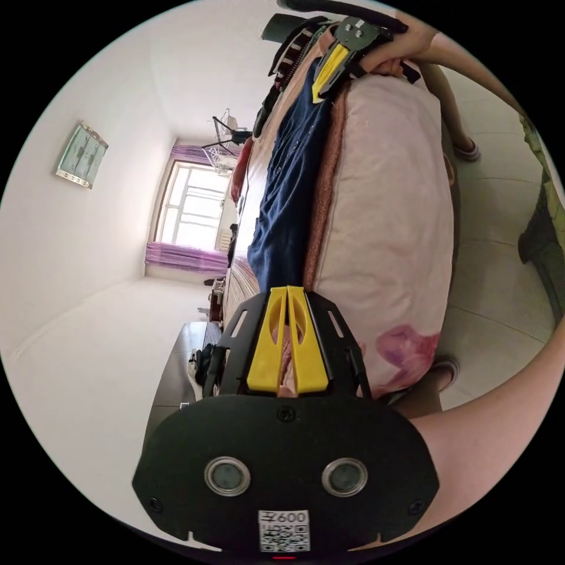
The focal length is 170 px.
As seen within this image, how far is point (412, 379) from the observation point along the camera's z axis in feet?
0.64

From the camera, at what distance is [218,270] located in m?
5.76

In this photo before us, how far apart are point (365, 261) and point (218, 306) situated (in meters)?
3.63

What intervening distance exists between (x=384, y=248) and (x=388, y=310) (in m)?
0.08

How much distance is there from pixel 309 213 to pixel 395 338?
228 mm

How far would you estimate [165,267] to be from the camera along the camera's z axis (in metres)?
4.89

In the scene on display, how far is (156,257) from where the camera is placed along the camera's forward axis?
4.59m

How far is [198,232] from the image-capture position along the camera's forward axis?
17.692 feet

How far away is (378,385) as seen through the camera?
0.20 metres

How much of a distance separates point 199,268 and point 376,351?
6.15 meters

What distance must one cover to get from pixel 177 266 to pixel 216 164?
11.657 feet

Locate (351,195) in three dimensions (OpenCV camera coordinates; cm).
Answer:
(8.7, -12.4, 19.1)

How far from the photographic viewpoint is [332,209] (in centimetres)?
21.5

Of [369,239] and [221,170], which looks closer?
[369,239]

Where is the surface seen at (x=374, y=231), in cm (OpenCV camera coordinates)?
(11.1, -7.2, 18.2)

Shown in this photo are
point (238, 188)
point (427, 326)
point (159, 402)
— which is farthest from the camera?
point (238, 188)

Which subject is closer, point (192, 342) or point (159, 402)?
point (159, 402)

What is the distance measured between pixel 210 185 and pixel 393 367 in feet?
22.58

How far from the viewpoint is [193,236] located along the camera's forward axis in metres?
5.35

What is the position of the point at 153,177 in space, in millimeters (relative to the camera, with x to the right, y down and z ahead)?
(-4170, -3497, 3507)

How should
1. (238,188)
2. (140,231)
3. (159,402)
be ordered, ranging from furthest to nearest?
(140,231) → (238,188) → (159,402)

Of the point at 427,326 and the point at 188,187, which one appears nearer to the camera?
the point at 427,326

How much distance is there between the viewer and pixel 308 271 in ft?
0.81
